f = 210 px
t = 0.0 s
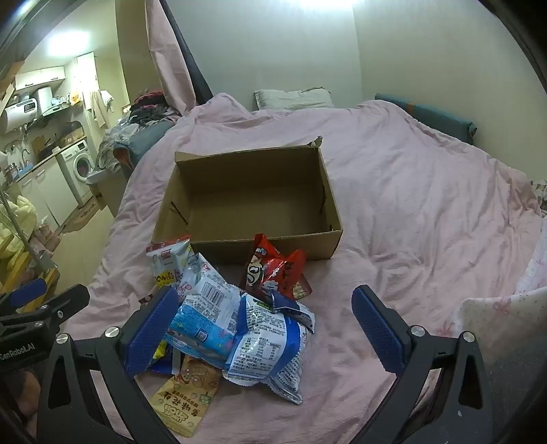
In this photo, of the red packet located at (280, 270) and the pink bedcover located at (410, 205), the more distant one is the pink bedcover.
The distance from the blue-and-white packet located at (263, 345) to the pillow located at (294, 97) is 172 cm.
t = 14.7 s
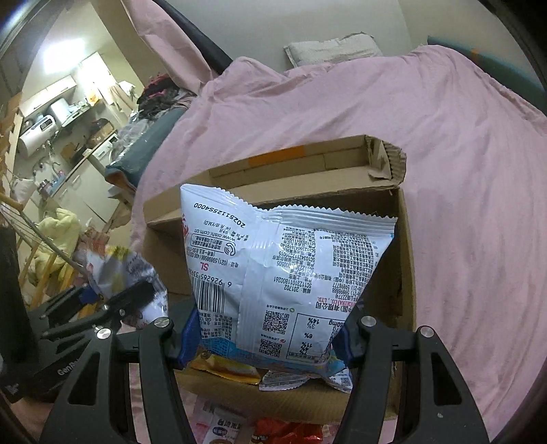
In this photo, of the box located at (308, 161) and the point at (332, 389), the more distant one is the box located at (308, 161).
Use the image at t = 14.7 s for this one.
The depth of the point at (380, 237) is 9 cm.
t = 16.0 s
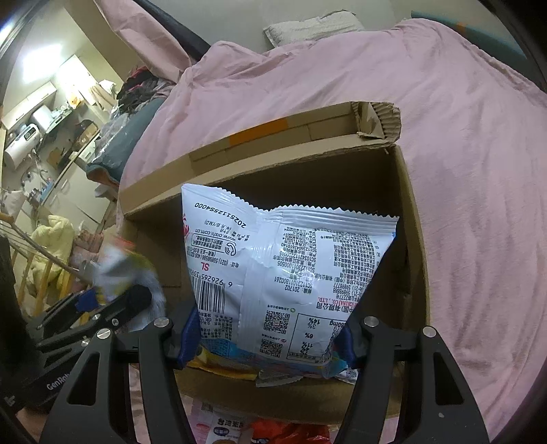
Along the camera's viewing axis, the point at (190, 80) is 60 cm out.
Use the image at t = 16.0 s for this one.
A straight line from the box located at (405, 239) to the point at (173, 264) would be 27 cm long.
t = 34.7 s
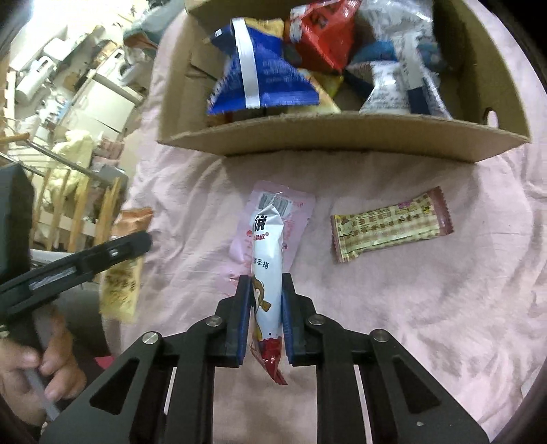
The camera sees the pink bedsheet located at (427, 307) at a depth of 11 cm.
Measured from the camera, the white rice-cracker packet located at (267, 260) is 11 cm away.
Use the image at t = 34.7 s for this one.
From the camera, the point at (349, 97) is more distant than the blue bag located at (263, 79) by 5 cm.
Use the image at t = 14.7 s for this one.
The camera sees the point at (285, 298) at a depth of 8 cm.
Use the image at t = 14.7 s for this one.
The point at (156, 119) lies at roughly 70 cm from the camera.
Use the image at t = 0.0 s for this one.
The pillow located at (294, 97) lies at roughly 144 cm from the camera.
